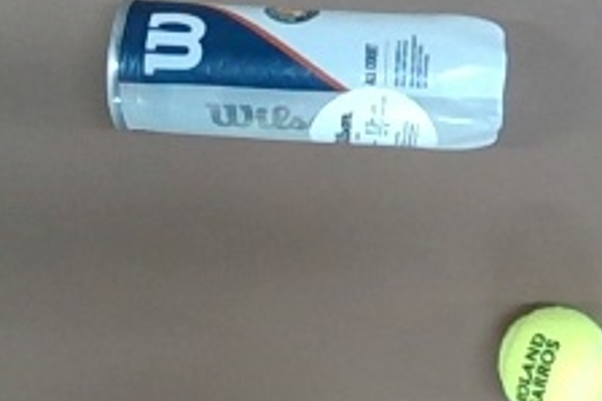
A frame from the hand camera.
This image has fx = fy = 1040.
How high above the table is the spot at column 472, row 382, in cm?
Its height is 0.0 cm.
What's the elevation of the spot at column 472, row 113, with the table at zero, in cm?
Its height is 6.6 cm.
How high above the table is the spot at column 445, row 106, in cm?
It's 6.8 cm up.
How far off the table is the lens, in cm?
It's 61.2 cm up.
